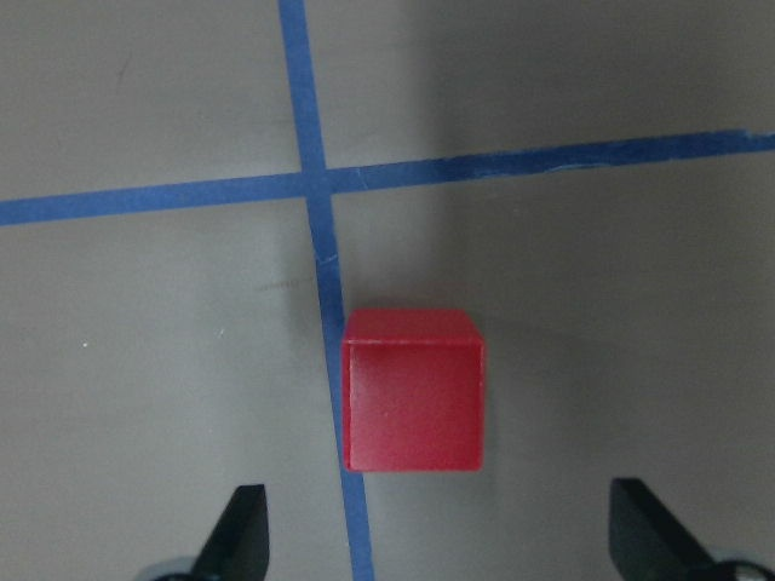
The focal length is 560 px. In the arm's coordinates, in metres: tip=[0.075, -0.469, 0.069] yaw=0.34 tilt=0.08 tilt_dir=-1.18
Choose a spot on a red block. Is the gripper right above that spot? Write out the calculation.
Red block: at (412, 390)
Going straight down, the gripper lands at: (428, 457)
Offset right in the picture ≈ -0.006 m
Offset up in the picture ≈ 0.023 m
Picture right, in the arm's axes = (cos(yaw), sin(yaw)) = (cos(0.34), sin(0.34)) = (0.943, 0.333)
Picture up, in the arm's axes = (-sin(yaw), cos(yaw)) = (-0.333, 0.943)
Move = offset right × picture right + offset up × picture up = -0.006 × (0.943, 0.333) + 0.023 × (-0.333, 0.943) = (-0.013, 0.020) m
Target = tip + move = (0.075, -0.469) + (-0.013, 0.020) = (0.062, -0.449) m
Length of the move = √((-0.013)² + 0.020²) = 0.024 m
Lined up (within 0.02 m)? 0.024 ≥ 0.02, so no
